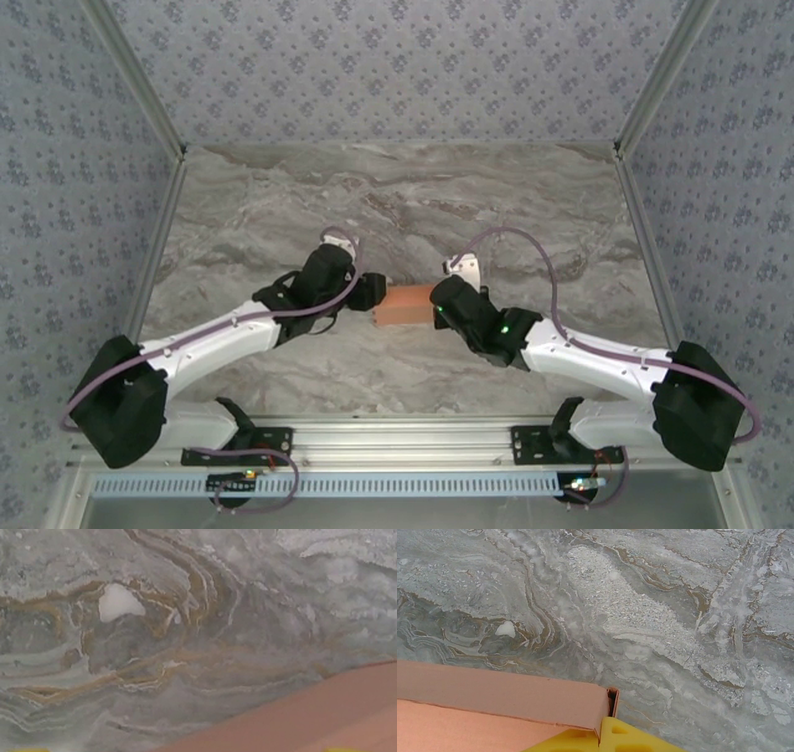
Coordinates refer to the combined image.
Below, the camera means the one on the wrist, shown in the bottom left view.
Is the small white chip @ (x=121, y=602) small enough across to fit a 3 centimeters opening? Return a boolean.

true

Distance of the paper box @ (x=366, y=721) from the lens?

12.9 centimeters

